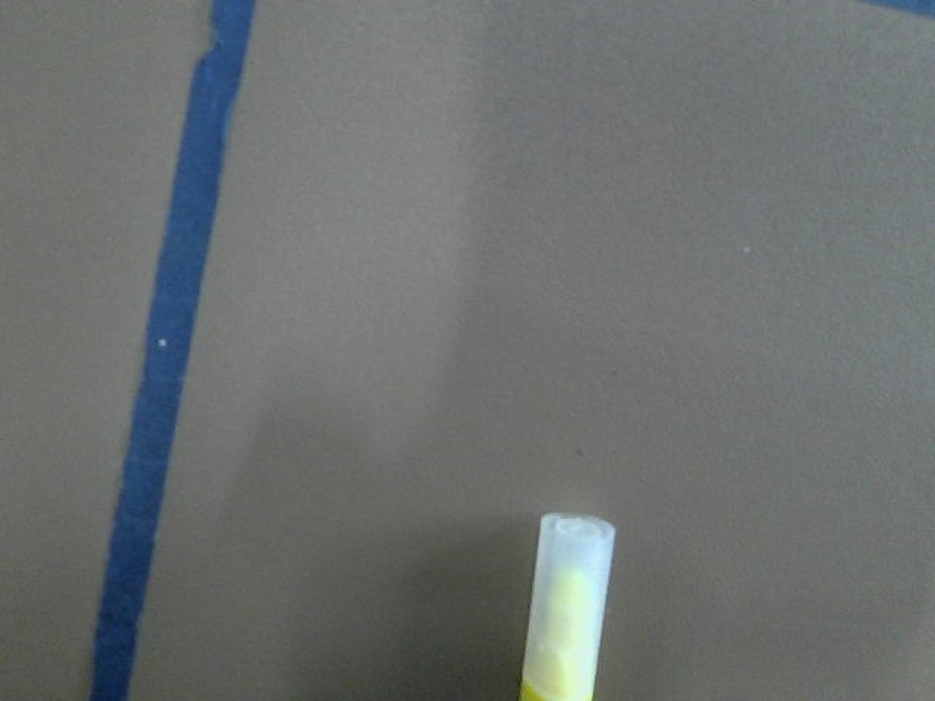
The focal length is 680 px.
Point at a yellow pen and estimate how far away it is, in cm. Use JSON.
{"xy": [576, 544], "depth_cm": 14.2}
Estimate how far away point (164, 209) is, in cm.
14.5
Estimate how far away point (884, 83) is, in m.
0.140
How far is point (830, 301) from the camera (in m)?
0.144
